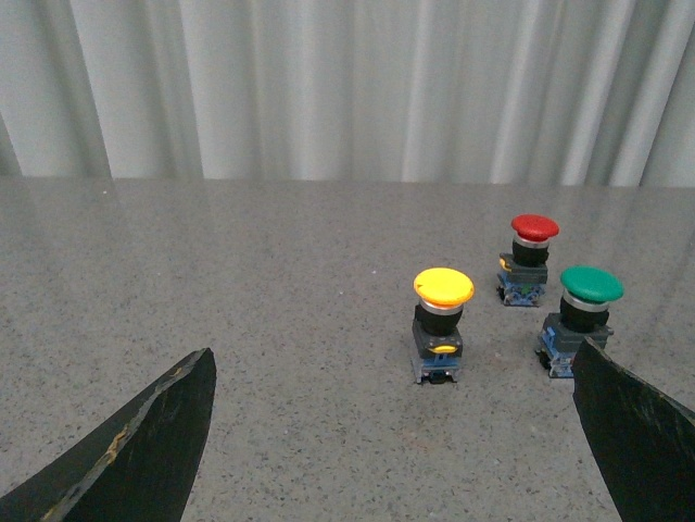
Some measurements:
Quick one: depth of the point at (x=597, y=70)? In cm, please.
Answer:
62.0cm.
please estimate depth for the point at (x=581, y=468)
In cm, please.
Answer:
24.9cm.
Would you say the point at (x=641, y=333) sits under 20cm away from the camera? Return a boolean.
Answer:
False
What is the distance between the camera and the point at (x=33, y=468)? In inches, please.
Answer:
9.7in.
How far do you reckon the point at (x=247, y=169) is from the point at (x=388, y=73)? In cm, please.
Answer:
26.8cm.
